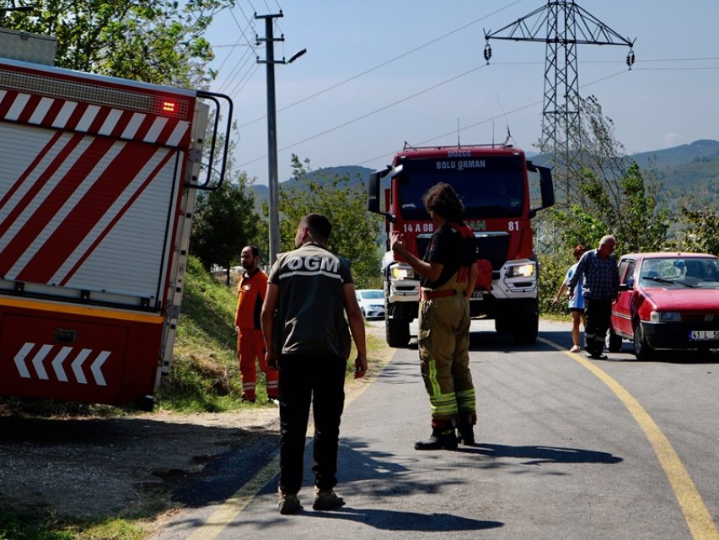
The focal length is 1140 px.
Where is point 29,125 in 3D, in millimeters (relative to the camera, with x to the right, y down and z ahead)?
(-2554, -1121, 8908)

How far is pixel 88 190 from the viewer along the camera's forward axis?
901 cm

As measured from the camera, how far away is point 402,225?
64.4 ft

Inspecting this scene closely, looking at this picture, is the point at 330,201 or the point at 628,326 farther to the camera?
the point at 330,201

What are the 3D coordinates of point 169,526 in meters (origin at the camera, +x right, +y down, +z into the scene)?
(-1.08, 1.46, 6.49)

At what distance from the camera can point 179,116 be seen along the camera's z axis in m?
9.09

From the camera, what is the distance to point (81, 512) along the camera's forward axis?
6738 millimetres

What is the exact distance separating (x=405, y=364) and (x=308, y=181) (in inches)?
2011

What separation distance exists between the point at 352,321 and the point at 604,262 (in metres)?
9.80

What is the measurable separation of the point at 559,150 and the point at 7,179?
3975 cm

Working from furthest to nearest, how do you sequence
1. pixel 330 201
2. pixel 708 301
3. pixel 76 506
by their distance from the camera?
1. pixel 330 201
2. pixel 708 301
3. pixel 76 506

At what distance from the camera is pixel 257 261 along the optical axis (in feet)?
42.8

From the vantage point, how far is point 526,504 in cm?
666

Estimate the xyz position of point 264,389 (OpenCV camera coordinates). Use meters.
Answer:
(-1.19, 1.49, 14.29)

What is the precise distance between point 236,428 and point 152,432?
855 millimetres

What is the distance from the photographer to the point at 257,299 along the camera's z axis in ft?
42.3

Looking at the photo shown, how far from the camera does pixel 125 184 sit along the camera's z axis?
9.07m

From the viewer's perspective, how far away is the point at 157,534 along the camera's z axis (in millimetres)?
6310

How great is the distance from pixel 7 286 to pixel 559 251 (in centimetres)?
3888

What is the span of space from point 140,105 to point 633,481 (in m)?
4.73

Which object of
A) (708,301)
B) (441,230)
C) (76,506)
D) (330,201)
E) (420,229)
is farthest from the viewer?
(330,201)

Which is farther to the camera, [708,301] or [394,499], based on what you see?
[708,301]

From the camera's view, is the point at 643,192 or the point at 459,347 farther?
the point at 643,192
